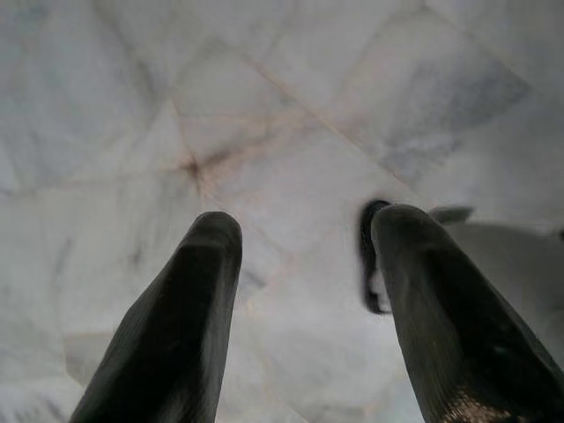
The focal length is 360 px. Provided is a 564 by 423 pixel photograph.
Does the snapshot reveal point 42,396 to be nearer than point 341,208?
No

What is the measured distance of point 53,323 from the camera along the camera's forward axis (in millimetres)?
828

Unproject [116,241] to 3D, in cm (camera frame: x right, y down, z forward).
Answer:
(-35.5, 6.7, 76.0)

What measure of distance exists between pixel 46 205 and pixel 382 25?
2.653 feet

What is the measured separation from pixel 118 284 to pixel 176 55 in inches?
19.34

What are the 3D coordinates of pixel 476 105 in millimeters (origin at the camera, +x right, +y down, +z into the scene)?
(329, -178, 599)

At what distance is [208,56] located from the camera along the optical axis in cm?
68.1

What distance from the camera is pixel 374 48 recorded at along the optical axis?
62.6cm

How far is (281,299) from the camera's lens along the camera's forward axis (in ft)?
2.269

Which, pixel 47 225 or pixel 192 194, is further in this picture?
pixel 47 225

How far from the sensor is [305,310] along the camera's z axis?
685mm

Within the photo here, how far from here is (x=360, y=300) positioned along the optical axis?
662mm

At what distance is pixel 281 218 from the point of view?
2.220 ft

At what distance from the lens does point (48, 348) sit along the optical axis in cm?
84.0

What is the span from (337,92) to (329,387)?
21.99 inches

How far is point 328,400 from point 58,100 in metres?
0.880

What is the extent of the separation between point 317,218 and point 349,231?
2.46 inches

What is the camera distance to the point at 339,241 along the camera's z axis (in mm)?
661

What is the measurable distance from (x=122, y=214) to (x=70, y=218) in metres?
0.146

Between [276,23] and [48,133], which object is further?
[48,133]

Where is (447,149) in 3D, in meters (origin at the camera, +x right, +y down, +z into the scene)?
(0.284, -0.105, 0.612)
